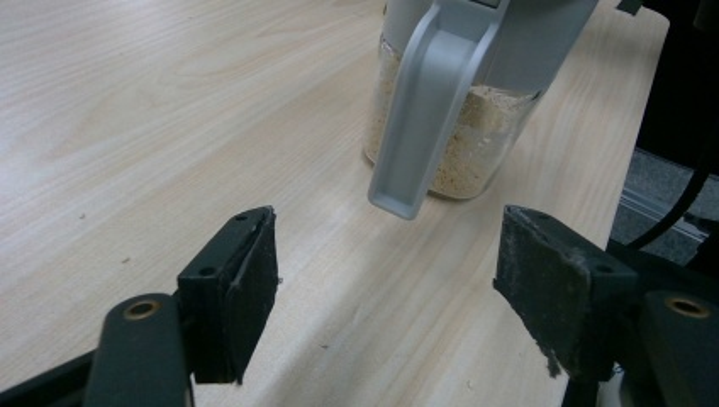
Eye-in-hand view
Estimate the camera's range to the point at (365, 38). I need it in cm. Answer: 28.7
Estimate the camera's range to the point at (58, 306). I need it in cm. Answer: 12.9
Estimate the camera's range to the point at (489, 112). I need it in cm. Answer: 14.6
Estimate the camera's range to the point at (182, 148). I need it in cm. Answer: 18.5
Estimate the camera's range to the point at (289, 382). I need it in cm. Answer: 12.4
Estimate the camera's range to the point at (668, 183). I need it in cm. Answer: 125.3
